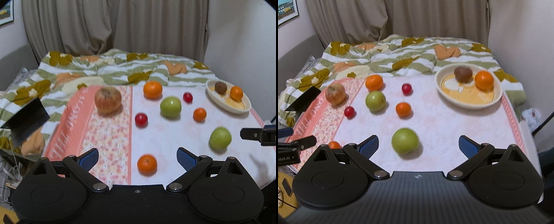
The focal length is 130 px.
[request] Please tell me the depth of the orange located at (484, 80) as seen from the camera. Report lengths in centimetres. Reply in plain English.
[reply] 32.0 cm, roughly.
[request] What is the depth value of the green apple located at (405, 141)? Report lengths in centimetres. Reply in plain English.
[reply] I'd say 21.9 cm.
[request] Now find how far the brown fruit located at (463, 74) is from the green apple located at (405, 141). Report lengths in centimetres. Reply in plain English.
[reply] Approximately 25.9 cm.
[request] which of pixel (392, 83) and the reddish apple located at (335, 94) does the camera see from farther away
Reply in plain English.
[reply] Probably pixel (392, 83).
[request] What distance separates the brown fruit located at (463, 74) from the camera? Report lengths in centimetres. Reply in plain English.
[reply] It's about 35.6 cm away.
